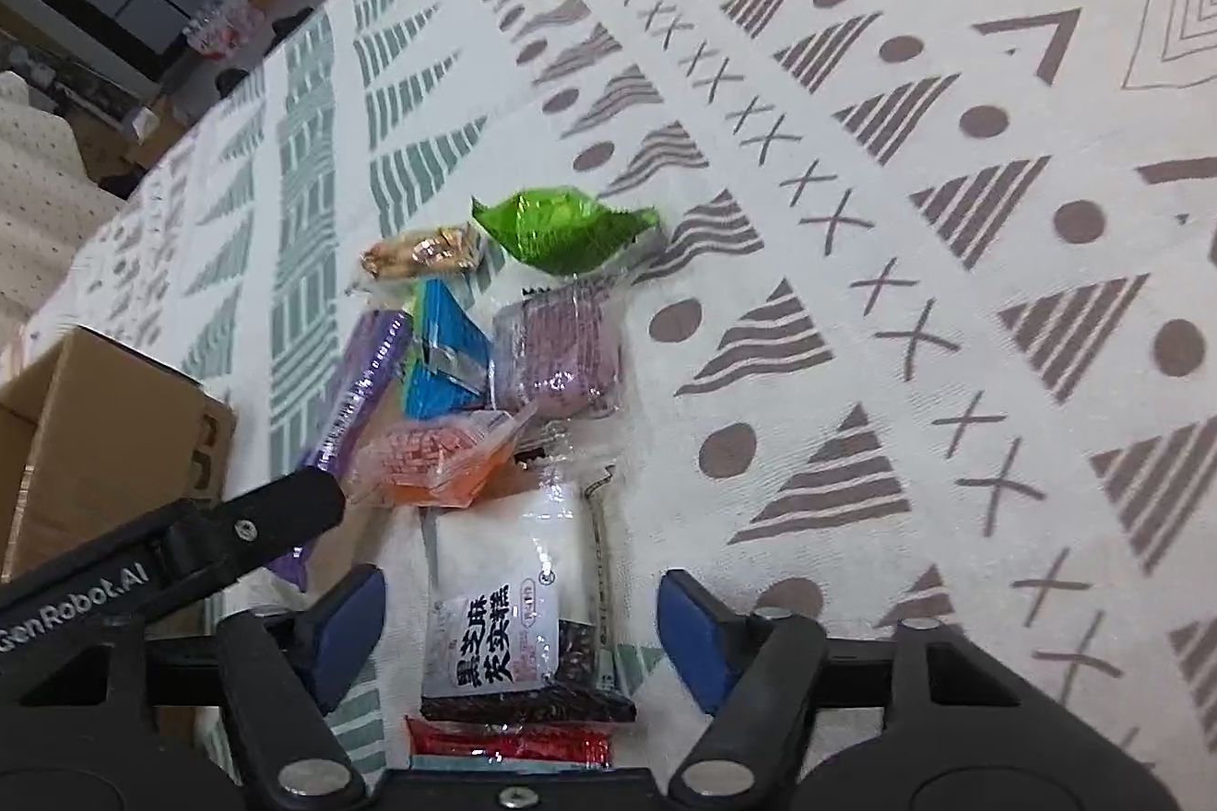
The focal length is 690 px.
After rotating the photo 90 degrees clockwise, is the purple glittery packet at (372, 358) higher or lower than the green foil sweet?

higher

Were the purple glittery packet at (372, 358) swapped with the green foil sweet, would the purple glittery packet at (372, 358) move toward the right side of the frame?

yes

Sliding the box at (96, 437) straight sideways out of the frame, which way is the longer trip, right or left?

right

Nudging the box at (96, 437) so it sits further from the image's vertical centre line means moving it which way, right or left?

left

